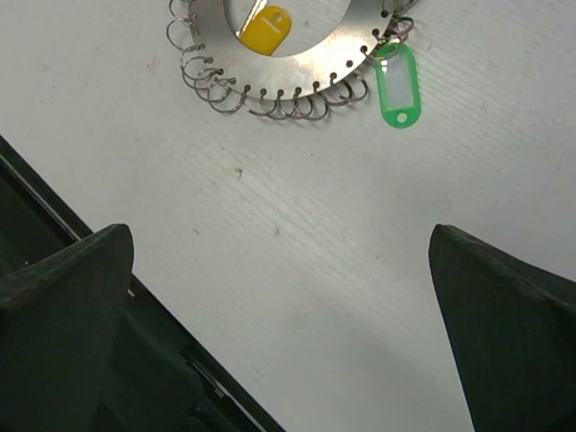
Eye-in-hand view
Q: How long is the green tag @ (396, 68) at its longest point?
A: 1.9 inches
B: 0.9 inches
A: A
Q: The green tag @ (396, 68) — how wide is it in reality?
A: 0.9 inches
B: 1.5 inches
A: A
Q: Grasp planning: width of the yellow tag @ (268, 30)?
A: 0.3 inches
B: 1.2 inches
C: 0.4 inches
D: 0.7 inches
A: B
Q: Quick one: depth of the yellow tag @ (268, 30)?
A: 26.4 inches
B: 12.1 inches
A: B
